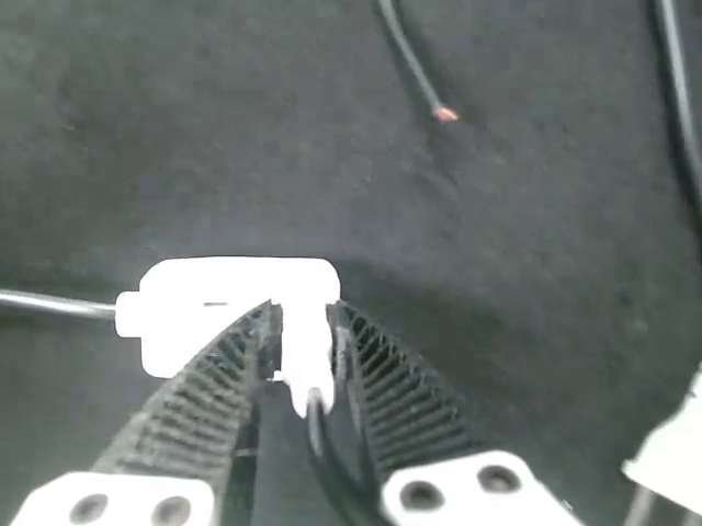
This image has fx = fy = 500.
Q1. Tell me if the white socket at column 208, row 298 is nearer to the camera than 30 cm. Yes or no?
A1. yes

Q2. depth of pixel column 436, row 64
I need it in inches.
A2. Pixel column 436, row 64 sits about 4.8 in away.

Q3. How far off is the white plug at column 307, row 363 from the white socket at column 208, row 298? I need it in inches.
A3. Around 1.2 in, point to point.

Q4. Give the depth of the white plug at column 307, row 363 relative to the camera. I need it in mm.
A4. Maybe 119 mm.

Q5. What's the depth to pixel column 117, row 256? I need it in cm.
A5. Approximately 13.2 cm.

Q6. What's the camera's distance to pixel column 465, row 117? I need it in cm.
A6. That's 12.4 cm.

